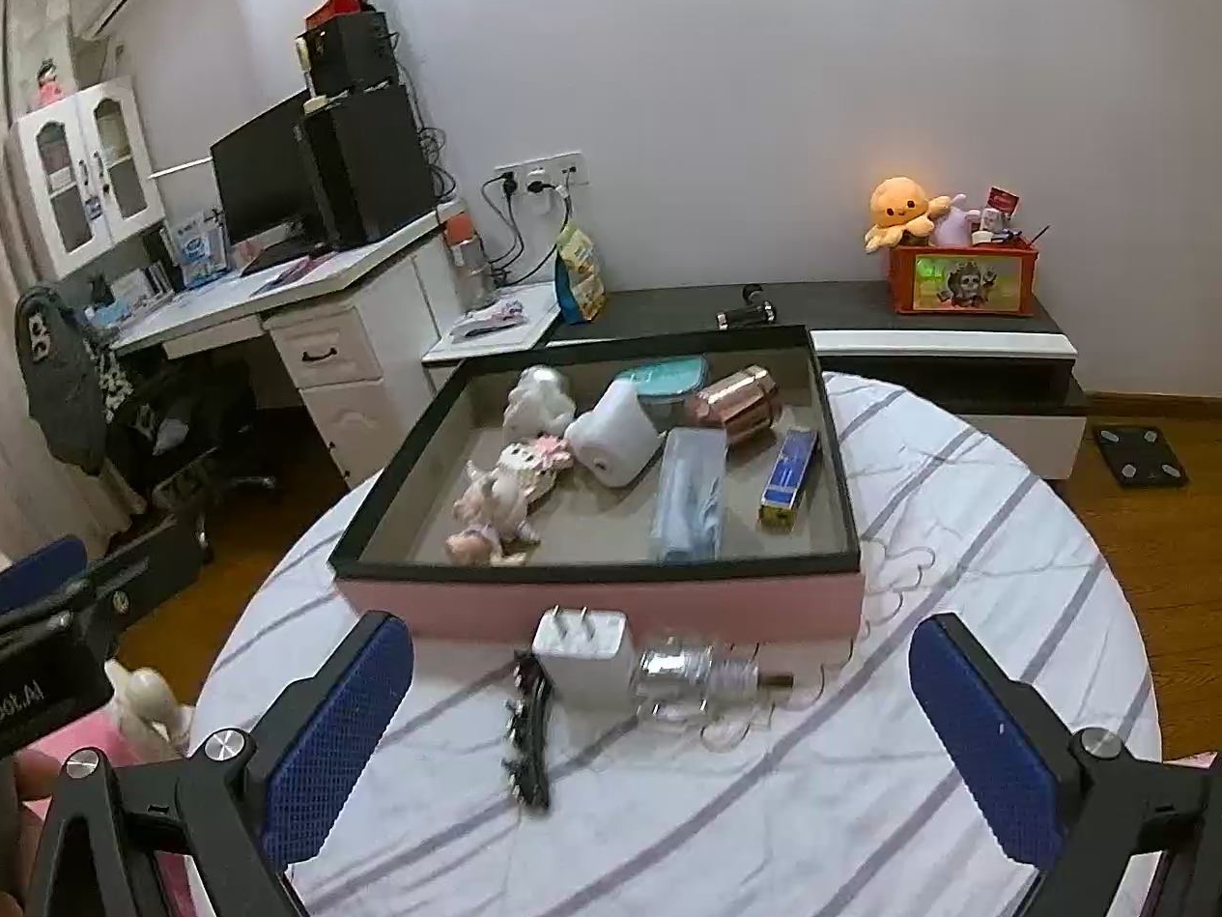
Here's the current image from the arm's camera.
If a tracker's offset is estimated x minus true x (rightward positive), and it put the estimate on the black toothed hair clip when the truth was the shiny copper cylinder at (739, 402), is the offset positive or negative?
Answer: Negative
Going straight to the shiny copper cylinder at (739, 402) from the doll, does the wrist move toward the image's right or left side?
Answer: Right
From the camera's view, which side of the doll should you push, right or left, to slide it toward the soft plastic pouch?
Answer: Left
